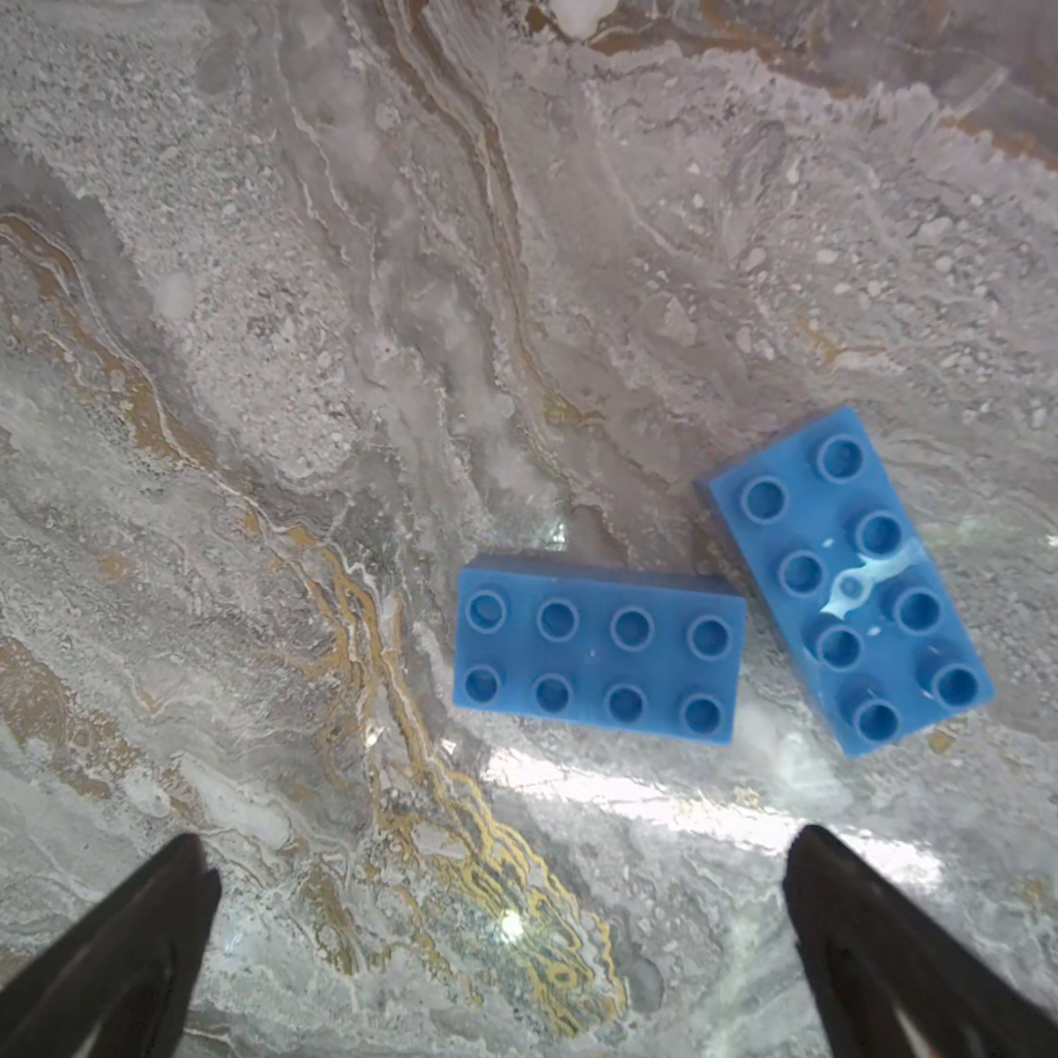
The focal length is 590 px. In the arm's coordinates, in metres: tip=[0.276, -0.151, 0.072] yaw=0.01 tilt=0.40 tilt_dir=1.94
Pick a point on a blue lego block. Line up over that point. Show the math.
Blue lego block: pixel (605, 648)
Spot straight below the gripper: (536, 702)
Gap right in the picture ≈ 0.017 m
Gap up in the picture ≈ 0.020 m
Picture right, in the arm's axes = (cos(yaw), sin(yaw)) = (cos(0.01), sin(0.01)) = (1.000, 0.010)
Picture up, in the arm's axes = (-sin(yaw), cos(yaw)) = (-0.010, 1.000)
Move = gap right × picture right + gap up × picture up = 0.017 × (1.000, 0.010) + 0.020 × (-0.010, 1.000) = (0.017, 0.020) m
Goal = tip + move = (0.276, -0.151) + (0.017, 0.020) = (0.293, -0.131) m
Distance to move = √(0.017² + 0.020²) = 0.026 m
Lined up already (within 0.02 m)? 0.026 ≥ 0.02, so no
